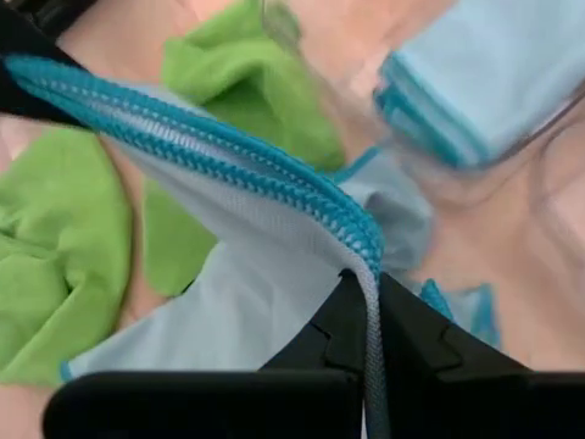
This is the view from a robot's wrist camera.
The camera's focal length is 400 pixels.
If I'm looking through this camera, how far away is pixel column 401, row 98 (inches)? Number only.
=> 10.2
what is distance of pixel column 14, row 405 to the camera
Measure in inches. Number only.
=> 12.8
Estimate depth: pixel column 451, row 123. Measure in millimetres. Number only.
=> 244
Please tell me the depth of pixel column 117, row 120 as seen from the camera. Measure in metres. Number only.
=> 0.104
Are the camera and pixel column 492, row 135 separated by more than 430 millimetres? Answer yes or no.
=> no
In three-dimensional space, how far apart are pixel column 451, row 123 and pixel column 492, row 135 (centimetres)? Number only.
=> 2.6
